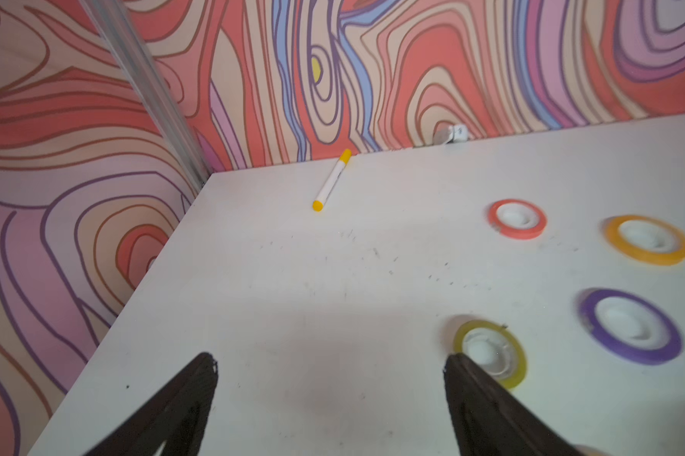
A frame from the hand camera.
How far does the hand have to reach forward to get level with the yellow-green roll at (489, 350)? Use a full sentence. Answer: In the pointing direction, the distance still to close between the jaws and the yellow-green roll at (489, 350) is 0.080m.
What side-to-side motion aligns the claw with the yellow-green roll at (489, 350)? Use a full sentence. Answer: In the left-right direction, the yellow-green roll at (489, 350) is displaced from the claw by 0.131m right.
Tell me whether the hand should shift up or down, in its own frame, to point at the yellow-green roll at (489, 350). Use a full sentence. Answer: For pointing at the yellow-green roll at (489, 350), the required vertical shift in the gripper's own frame is down.
